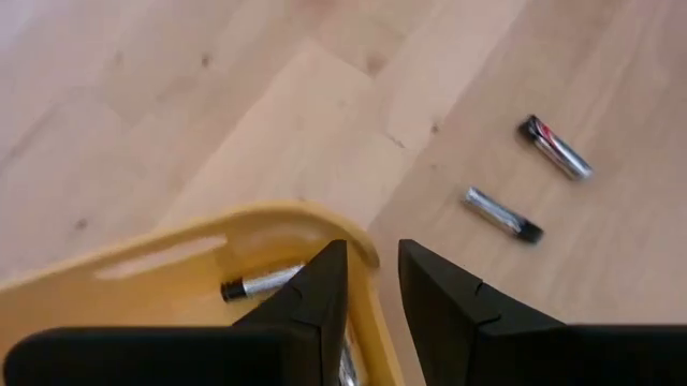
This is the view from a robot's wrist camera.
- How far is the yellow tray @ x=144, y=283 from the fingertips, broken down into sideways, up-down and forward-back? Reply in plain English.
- About 0.106 m to the left, 0.040 m down and 0.044 m forward.
